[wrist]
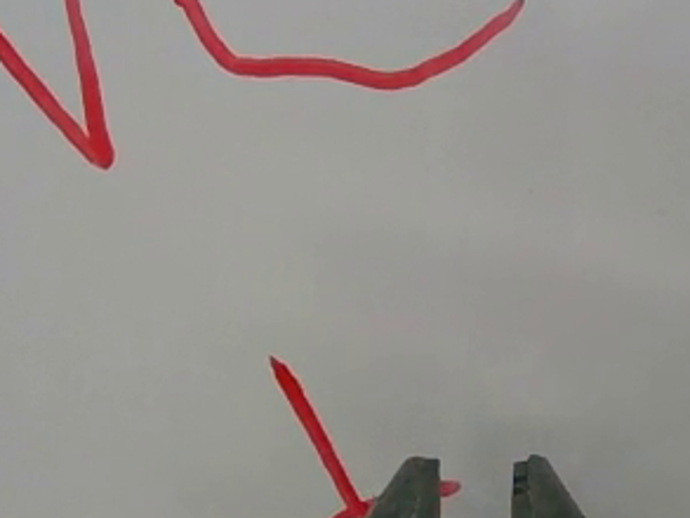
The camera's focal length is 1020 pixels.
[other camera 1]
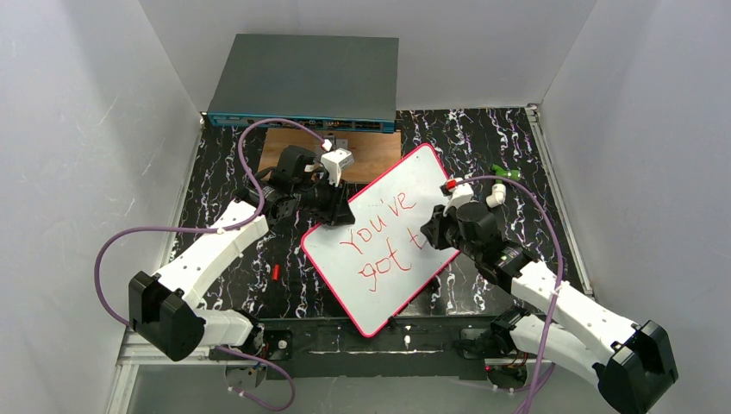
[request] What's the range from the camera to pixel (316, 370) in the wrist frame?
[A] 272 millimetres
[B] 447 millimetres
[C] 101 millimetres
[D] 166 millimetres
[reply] [D]
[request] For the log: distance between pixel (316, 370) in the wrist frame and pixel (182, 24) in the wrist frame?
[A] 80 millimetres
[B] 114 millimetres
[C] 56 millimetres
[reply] [C]
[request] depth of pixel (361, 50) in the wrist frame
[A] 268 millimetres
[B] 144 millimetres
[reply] [B]
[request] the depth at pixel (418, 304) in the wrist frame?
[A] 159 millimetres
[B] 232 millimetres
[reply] [A]
